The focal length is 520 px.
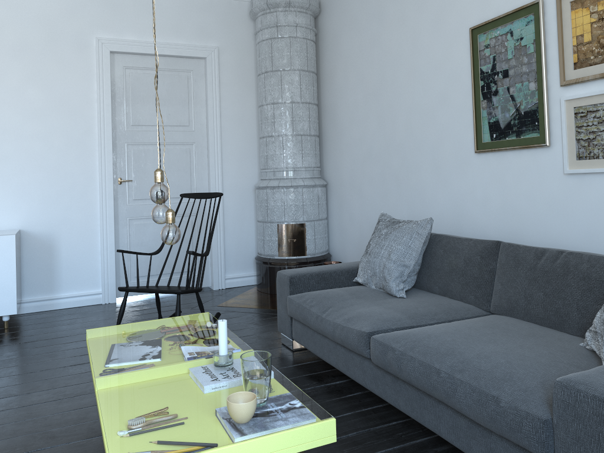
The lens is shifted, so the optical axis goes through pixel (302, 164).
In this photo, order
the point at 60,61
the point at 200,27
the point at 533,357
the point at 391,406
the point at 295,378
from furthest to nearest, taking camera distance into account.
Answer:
the point at 200,27 → the point at 60,61 → the point at 295,378 → the point at 391,406 → the point at 533,357

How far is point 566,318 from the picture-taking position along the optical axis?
2272mm

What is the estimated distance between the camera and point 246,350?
9.70 m

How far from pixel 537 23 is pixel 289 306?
2.19 metres

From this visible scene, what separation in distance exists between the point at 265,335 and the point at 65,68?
3024mm

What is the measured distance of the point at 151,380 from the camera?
8600 millimetres

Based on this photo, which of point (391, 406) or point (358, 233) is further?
point (358, 233)

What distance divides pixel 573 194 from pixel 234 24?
3810 mm

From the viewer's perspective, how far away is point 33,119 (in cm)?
461

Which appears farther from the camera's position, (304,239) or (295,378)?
(304,239)

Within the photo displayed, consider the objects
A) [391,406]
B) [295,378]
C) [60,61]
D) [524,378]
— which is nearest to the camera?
[524,378]

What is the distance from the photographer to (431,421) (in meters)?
2.03

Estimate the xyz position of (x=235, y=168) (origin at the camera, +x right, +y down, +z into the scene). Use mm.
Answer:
(-694, 46, 5381)

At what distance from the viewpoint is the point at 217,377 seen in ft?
30.8

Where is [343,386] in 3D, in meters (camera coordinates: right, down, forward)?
(0.22, 1.16, 2.71)

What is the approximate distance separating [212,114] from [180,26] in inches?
36.5

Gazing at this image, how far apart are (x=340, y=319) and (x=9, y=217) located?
10.8ft

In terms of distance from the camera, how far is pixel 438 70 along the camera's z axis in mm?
3684

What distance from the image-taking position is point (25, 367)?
3.16 m

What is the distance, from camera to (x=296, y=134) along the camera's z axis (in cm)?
499

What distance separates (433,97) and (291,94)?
1647 millimetres

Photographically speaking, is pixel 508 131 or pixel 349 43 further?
pixel 349 43

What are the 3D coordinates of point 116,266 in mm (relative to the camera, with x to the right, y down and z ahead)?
(-1752, 966, 4905)
